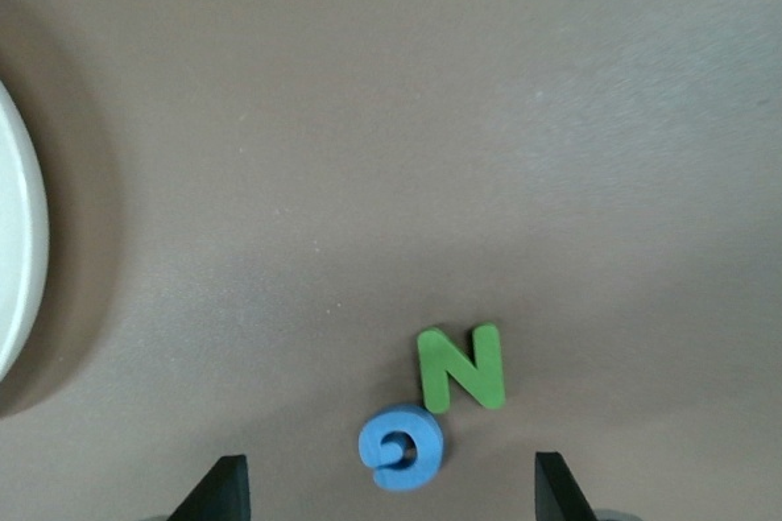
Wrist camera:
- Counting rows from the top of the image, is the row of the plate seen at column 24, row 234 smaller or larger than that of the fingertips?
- Smaller.
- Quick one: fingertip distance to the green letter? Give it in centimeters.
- 4.2 cm.
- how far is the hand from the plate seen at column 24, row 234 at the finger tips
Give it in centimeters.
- 16.0 cm.
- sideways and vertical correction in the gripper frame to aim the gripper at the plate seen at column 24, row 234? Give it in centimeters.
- Left by 13.8 cm, up by 7.3 cm.
